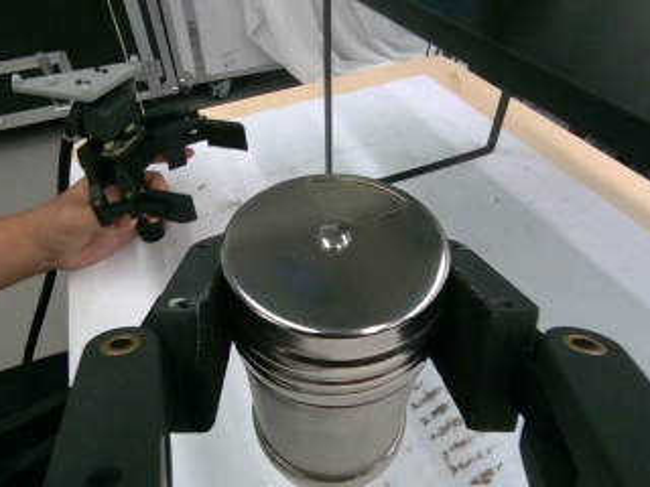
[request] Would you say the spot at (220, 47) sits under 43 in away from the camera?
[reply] No
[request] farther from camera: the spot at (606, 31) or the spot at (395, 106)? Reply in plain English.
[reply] The spot at (395, 106) is deeper.
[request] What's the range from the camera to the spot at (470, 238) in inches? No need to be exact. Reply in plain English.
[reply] That's 17 in.
